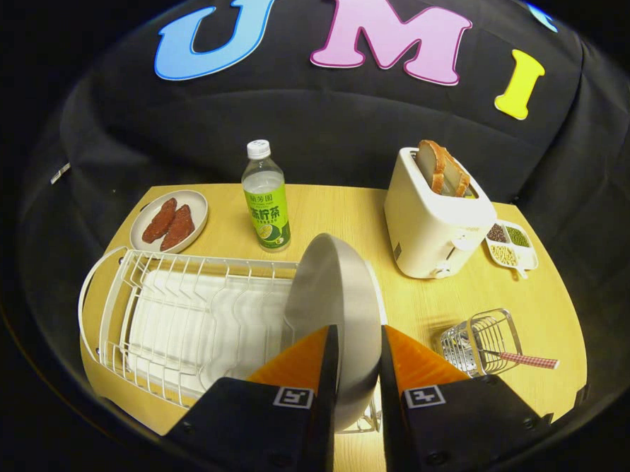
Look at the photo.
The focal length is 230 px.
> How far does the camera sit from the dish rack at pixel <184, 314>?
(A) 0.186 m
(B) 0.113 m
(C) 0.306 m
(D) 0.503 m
(C)
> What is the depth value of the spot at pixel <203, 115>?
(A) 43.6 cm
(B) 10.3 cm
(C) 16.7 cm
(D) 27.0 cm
(A)
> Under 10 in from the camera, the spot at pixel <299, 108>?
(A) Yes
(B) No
(B)
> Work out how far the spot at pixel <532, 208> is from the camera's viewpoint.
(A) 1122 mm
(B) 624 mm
(B)
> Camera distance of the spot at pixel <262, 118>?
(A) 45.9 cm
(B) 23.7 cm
(A)
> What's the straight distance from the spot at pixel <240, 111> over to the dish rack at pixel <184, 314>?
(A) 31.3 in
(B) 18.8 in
(B)
